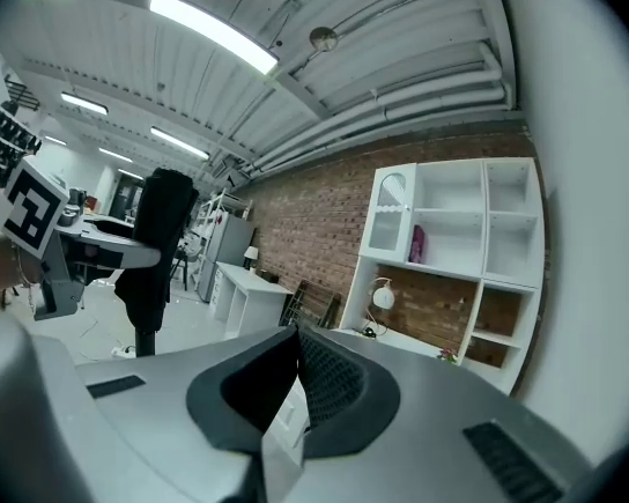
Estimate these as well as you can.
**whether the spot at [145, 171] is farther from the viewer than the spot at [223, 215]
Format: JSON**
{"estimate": true}

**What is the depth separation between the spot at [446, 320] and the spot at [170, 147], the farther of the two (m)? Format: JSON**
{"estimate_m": 2.02}

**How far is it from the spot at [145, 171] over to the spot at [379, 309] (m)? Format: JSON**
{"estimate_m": 7.44}

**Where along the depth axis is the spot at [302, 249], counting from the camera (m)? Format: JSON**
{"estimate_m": 1.93}

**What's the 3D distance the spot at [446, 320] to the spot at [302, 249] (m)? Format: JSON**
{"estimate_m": 1.47}

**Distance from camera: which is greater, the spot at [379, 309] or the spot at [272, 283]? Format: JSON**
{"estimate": "spot at [272, 283]"}

